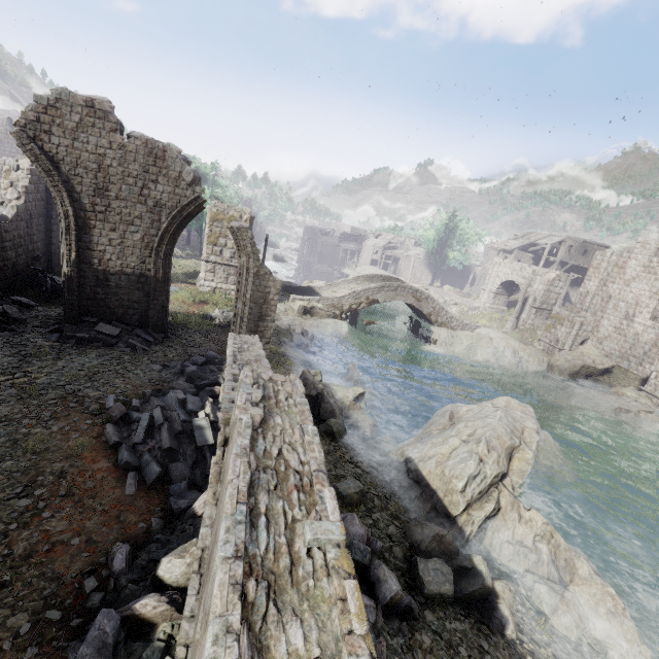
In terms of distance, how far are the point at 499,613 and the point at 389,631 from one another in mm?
2780

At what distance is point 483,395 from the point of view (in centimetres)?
2181

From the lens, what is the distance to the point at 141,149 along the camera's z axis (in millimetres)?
10844

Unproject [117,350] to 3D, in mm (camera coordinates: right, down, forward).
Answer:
(-7189, 717, 11195)

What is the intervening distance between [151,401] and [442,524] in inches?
314

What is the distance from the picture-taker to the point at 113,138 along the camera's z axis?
1052 cm

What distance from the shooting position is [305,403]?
4109 millimetres

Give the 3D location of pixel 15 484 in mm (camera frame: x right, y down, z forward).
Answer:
(-5152, 2546, 5414)

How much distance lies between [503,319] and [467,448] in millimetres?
31303

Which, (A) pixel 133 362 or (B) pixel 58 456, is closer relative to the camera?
(B) pixel 58 456

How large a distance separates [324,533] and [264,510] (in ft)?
1.59

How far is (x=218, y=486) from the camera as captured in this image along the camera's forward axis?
3992 millimetres

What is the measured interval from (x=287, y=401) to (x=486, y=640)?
5.74 m

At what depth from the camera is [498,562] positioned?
27.4 feet

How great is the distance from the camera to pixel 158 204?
11.5 metres

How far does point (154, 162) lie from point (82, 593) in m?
11.7

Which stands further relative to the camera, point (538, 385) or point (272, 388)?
point (538, 385)

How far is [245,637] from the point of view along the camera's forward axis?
168cm

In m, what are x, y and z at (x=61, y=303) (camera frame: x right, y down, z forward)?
(-12.15, -1.19, 14.92)

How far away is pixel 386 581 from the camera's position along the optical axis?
5434 mm

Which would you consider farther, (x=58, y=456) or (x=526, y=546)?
(x=526, y=546)

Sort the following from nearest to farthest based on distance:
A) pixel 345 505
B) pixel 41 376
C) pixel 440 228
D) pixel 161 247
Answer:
pixel 345 505 < pixel 41 376 < pixel 161 247 < pixel 440 228

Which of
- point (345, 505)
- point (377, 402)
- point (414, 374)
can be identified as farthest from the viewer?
point (414, 374)
